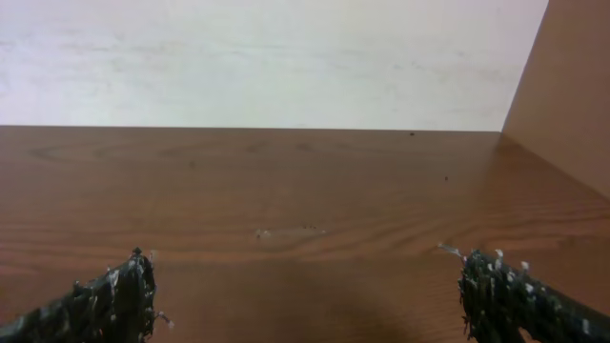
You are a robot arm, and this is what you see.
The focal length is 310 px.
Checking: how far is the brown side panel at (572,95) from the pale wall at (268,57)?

~21.0 inches

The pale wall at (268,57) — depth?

~21.5 inches

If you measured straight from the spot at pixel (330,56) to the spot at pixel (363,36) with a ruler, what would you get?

~2.7 inches

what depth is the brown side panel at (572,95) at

~20.9 inches

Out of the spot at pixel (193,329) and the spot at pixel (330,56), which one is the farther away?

the spot at pixel (330,56)

